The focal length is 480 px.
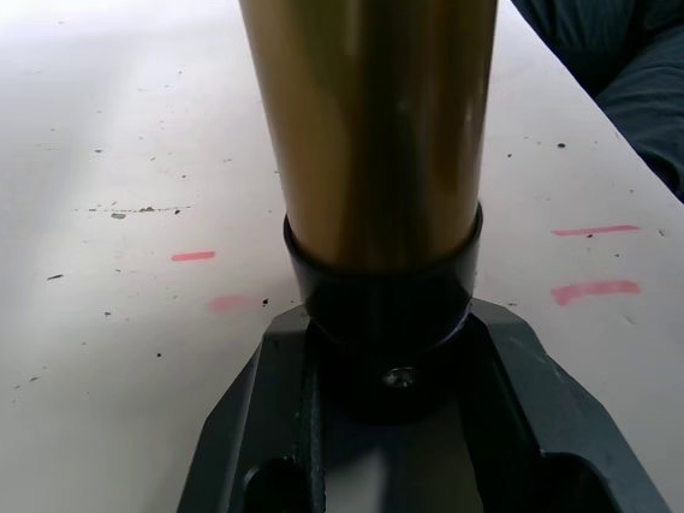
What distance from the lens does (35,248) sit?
12.7 centimetres

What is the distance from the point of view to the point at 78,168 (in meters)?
0.152

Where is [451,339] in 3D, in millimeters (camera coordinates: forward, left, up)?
(74, -17, -13)

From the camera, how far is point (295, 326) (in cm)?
7.7

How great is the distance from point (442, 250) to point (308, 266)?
0.059ft

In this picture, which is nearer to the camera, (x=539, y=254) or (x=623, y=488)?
(x=623, y=488)

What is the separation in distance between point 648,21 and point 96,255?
2.749 ft

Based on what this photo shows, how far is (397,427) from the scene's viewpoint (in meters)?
0.086

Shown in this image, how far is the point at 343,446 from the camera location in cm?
8.5

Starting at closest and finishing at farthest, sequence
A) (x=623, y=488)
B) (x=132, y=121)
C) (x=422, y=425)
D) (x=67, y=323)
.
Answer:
(x=623, y=488) → (x=422, y=425) → (x=67, y=323) → (x=132, y=121)

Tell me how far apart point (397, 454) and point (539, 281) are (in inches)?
2.15

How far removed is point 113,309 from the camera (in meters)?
0.111

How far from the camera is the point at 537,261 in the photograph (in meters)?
0.117

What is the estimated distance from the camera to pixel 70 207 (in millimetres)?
138

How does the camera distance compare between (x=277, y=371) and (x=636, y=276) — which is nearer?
(x=277, y=371)

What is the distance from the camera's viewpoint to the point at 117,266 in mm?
121

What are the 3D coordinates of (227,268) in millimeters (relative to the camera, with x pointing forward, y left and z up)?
(118, 29, -3)

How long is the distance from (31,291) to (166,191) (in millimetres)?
45

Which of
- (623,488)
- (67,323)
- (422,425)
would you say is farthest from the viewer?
(67,323)

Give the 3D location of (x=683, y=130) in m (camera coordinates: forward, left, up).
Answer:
(0.488, -0.354, 0.131)

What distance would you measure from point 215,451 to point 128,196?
0.102 m

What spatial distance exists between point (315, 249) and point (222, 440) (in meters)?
0.028

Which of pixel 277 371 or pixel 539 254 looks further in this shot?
pixel 539 254
